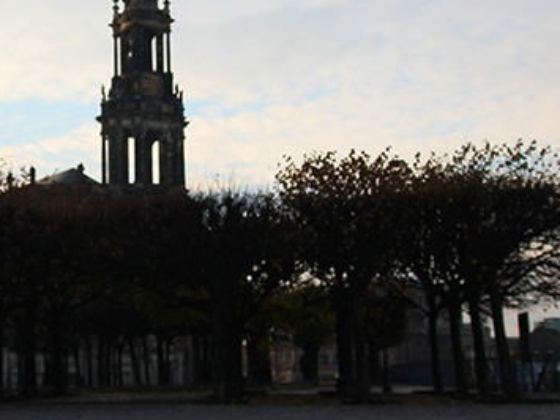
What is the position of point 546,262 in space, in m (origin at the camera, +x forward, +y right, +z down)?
(31.73, 7.41, 1.42)

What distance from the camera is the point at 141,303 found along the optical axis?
41.9m

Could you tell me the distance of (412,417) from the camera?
20828mm

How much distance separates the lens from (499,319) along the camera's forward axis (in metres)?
30.6

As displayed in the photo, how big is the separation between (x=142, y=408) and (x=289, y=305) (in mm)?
22285

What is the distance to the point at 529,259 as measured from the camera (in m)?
32.2

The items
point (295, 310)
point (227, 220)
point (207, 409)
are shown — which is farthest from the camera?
point (295, 310)

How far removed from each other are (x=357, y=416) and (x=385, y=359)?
23.9m

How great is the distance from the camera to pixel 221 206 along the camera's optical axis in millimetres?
32585

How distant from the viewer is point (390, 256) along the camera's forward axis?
31.4 m

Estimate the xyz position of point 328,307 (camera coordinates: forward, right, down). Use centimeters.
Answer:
(4087, 175, 356)

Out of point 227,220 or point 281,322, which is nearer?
point 227,220

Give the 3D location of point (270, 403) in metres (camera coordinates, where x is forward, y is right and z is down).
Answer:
(30.44, -0.31, 5.31)

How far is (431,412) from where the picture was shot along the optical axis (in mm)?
22802

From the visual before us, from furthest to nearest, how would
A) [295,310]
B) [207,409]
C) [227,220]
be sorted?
[295,310]
[227,220]
[207,409]

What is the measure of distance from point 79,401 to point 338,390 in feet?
26.1

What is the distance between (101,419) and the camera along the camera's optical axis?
2130 centimetres

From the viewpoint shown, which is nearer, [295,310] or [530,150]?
[530,150]

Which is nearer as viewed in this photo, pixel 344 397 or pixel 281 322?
pixel 344 397

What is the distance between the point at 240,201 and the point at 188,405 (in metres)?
6.31

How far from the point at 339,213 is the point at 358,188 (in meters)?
1.17

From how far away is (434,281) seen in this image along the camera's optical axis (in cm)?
3230

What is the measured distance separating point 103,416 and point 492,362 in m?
35.8
